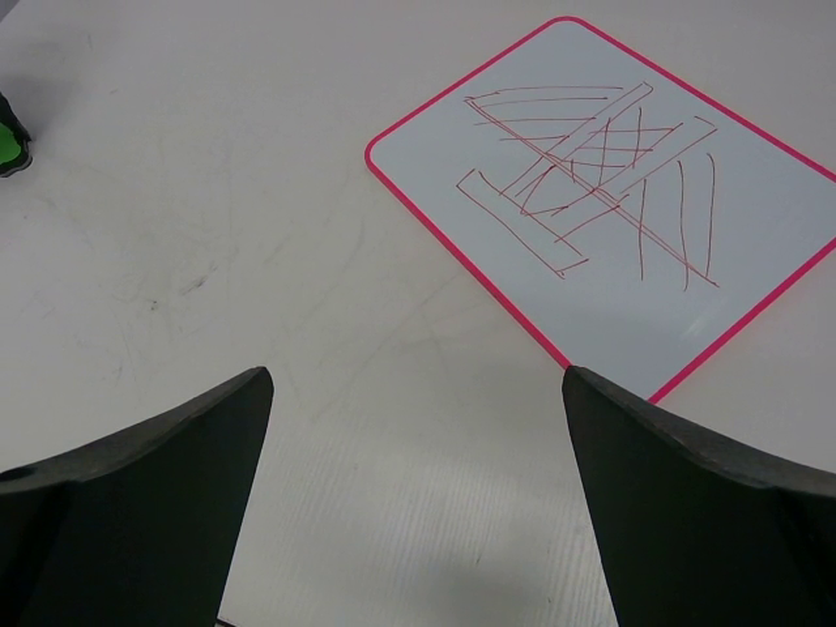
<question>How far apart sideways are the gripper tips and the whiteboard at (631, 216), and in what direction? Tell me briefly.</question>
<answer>The TCP must translate sideways to align with the whiteboard at (631, 216), by 7.1 in right.</answer>
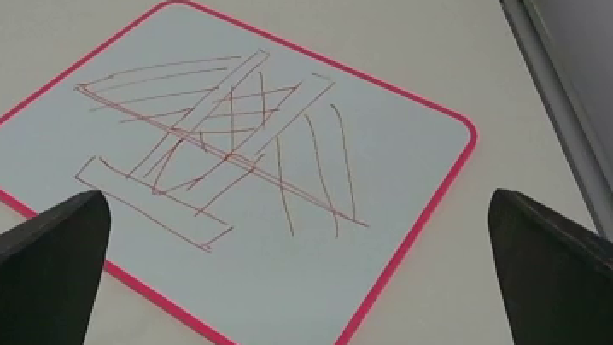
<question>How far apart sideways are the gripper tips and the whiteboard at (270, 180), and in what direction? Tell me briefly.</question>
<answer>The TCP must translate sideways to align with the whiteboard at (270, 180), by 0.9 in left.</answer>
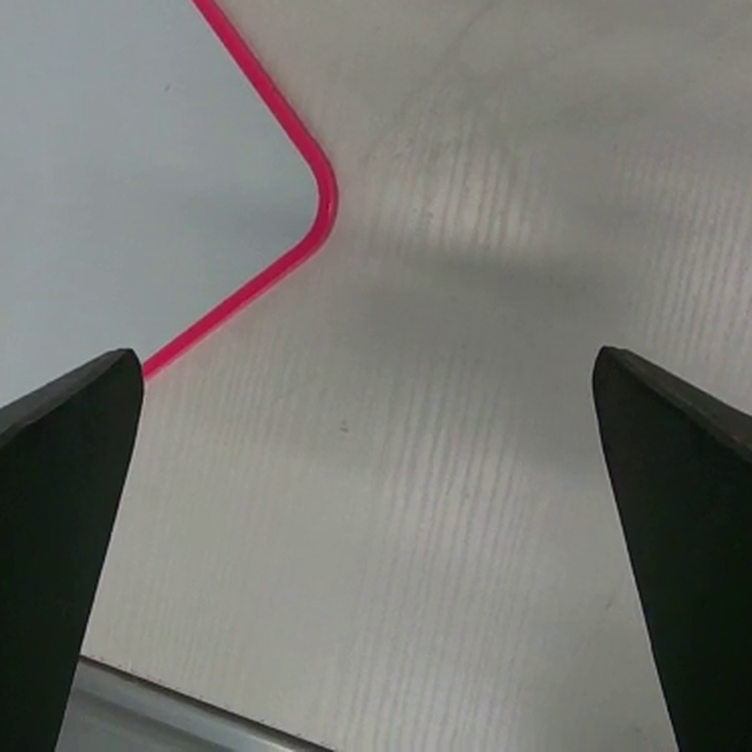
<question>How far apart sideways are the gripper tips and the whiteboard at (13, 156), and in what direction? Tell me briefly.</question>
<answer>The TCP must translate sideways to align with the whiteboard at (13, 156), by 5.3 in left.</answer>
